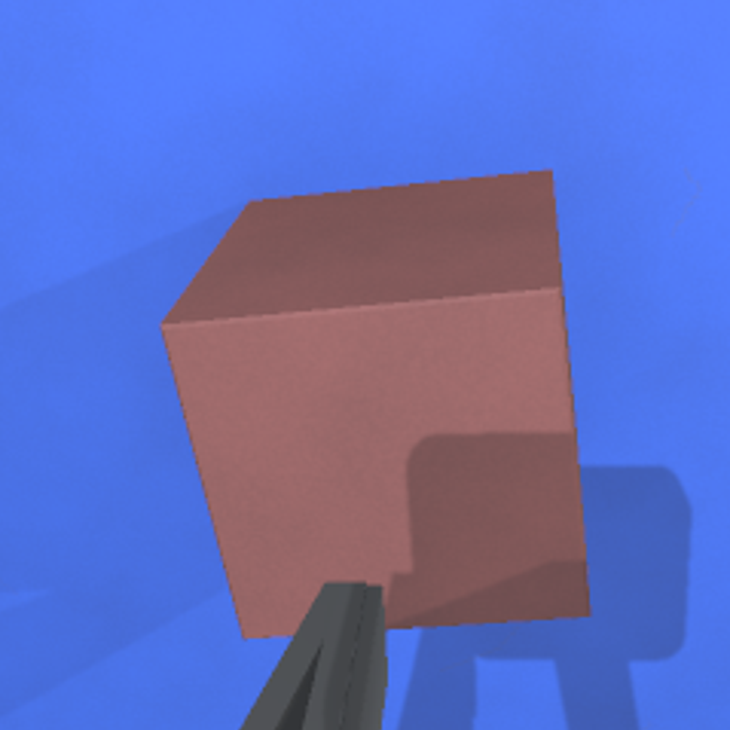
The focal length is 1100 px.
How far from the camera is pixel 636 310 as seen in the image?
201mm

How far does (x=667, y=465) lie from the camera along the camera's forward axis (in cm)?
21.5

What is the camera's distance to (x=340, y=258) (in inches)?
6.55

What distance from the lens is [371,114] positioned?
19.1 centimetres

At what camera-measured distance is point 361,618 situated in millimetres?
112

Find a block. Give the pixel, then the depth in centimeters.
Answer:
[389,404], 15.4 centimeters

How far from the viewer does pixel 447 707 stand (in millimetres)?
250

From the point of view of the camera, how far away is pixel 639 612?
231 mm
